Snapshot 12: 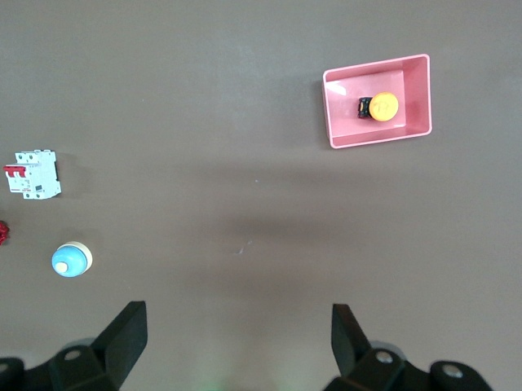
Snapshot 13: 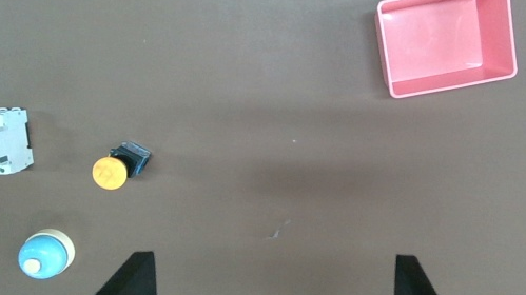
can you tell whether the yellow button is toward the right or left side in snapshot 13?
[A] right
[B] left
[B]
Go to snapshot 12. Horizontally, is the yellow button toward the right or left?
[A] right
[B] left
[A]
